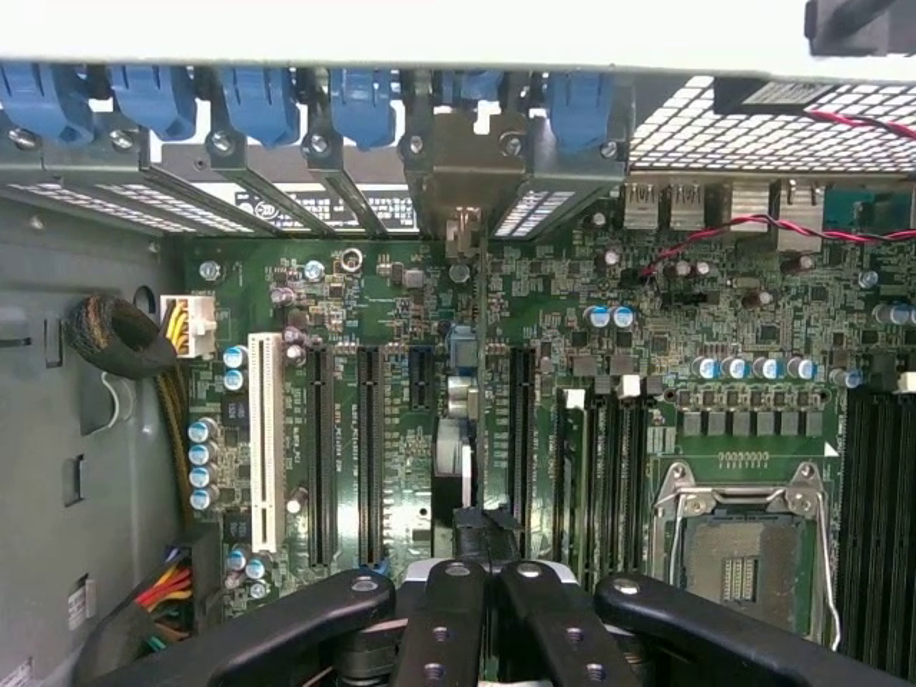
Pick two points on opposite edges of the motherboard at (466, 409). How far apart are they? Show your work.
Physical size ≈ 27.4 cm
Edges: (191, 396), (845, 429)
Size in the image = sqrt((845 - 191)^2 + (429 - 396)^2) = 655 px
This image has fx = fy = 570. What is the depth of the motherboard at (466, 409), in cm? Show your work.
Distance from the camera = focal length * physical size / size in the image = 570 * 27.4 / 655 = 23.8 cm
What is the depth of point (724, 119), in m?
0.141
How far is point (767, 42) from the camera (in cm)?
7.9
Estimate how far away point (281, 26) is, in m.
0.076
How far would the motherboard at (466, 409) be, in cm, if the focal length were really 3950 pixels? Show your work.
Distance from the camera = focal length * physical size / size in the image = 3950 * 27.4 / 655 = 165.2 cm
